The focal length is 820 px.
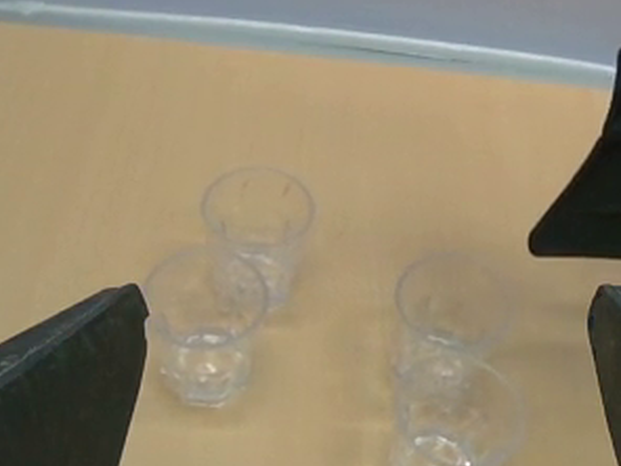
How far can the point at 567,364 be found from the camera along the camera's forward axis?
498mm

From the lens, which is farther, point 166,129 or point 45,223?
point 166,129

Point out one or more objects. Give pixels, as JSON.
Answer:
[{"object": "glasses", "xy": [456, 437]}]

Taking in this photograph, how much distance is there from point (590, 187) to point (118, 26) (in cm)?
45.3

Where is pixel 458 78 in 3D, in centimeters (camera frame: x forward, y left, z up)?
(68.3, -12.6, 13.0)

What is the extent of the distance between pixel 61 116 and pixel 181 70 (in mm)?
101

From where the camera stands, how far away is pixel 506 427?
0.47 meters

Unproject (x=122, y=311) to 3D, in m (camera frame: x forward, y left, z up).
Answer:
(0.144, 0.032, -0.013)

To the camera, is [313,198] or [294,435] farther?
[313,198]

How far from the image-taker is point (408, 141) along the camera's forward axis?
0.62 meters

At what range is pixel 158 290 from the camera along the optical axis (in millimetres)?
510

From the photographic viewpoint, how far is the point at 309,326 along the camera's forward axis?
1.647 ft

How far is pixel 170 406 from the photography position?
0.46 meters

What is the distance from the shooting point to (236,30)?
0.70 meters

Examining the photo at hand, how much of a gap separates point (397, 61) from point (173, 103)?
0.632 ft

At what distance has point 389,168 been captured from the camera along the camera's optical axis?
1.973 feet

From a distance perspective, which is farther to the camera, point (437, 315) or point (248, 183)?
point (248, 183)

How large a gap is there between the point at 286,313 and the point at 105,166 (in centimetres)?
17.2
